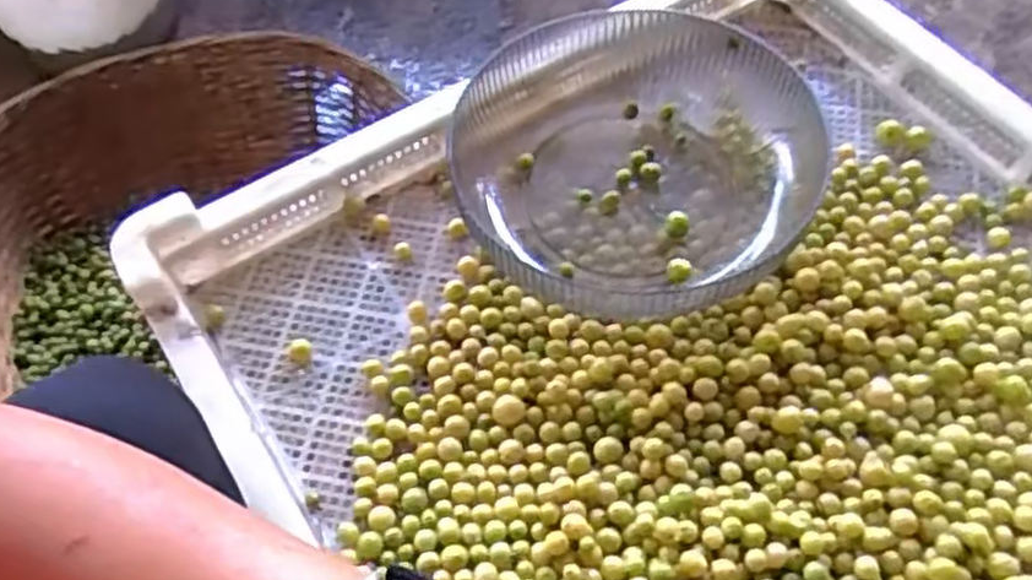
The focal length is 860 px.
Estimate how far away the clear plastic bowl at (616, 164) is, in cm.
60.4
